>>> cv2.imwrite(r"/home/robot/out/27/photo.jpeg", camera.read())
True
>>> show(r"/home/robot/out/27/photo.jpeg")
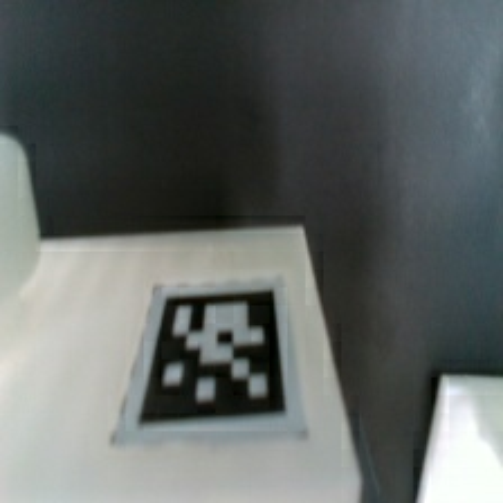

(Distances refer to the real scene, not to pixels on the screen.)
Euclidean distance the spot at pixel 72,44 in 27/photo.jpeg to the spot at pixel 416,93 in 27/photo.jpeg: 3.8 inches
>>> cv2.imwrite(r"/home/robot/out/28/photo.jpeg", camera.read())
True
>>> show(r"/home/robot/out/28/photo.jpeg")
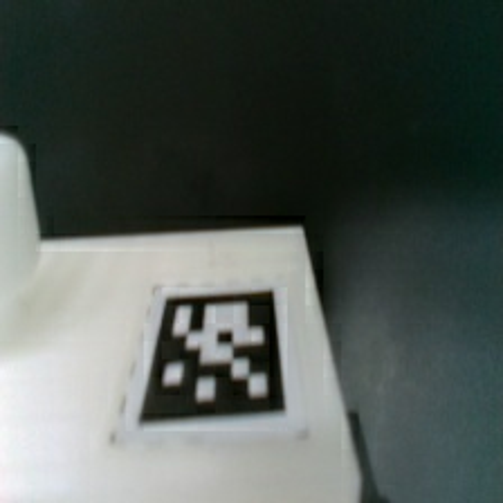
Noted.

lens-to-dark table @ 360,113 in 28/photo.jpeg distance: 3.2 inches
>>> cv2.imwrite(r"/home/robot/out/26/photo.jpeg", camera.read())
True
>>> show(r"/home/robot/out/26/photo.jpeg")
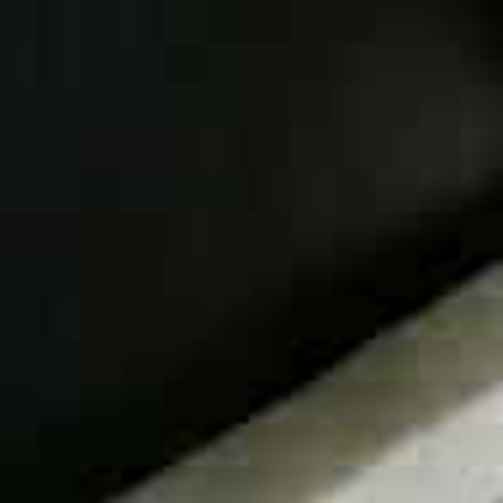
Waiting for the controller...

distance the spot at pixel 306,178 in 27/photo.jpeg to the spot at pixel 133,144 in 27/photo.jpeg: 2.0 inches
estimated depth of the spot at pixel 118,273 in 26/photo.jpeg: 8.5 inches
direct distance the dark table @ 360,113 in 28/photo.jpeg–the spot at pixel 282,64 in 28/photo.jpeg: 0.8 inches
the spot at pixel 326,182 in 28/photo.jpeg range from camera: 3.4 inches
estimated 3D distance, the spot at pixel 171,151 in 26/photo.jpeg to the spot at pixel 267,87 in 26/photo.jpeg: 1.0 inches
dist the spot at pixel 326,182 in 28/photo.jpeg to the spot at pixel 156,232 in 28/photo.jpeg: 1.7 inches
